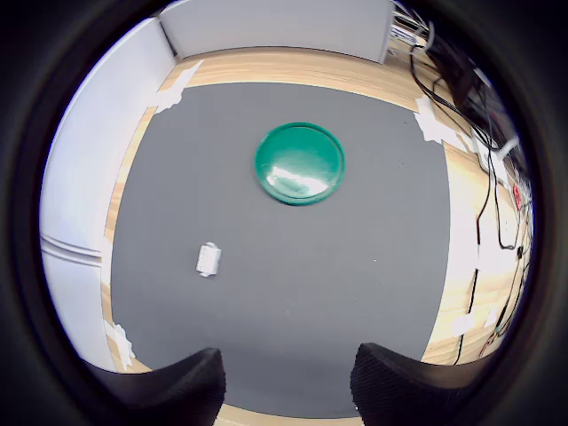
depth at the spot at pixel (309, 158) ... 23.5cm.
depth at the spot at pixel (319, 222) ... 22.5cm.
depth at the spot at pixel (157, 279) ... 22.3cm.
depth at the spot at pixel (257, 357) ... 20.3cm.
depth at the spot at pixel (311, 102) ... 25.4cm.
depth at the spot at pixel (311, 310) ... 21.0cm.
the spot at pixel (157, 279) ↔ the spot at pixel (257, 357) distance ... 13.0cm.
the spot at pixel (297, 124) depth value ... 24.1cm.
